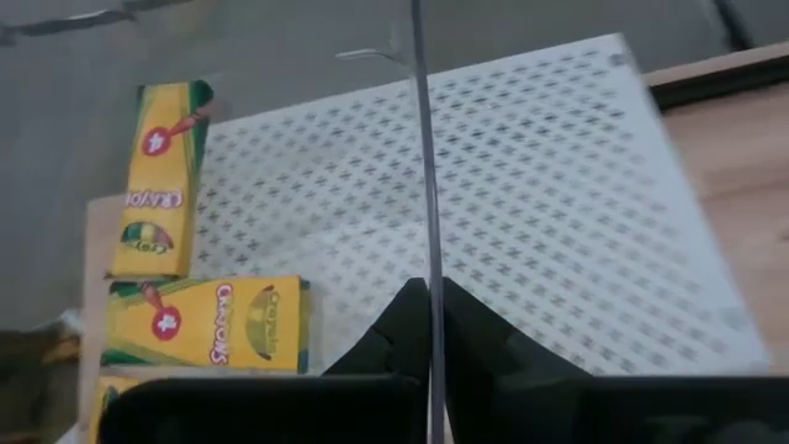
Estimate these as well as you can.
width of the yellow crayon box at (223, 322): 0.03 metres
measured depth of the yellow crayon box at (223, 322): 0.15 metres
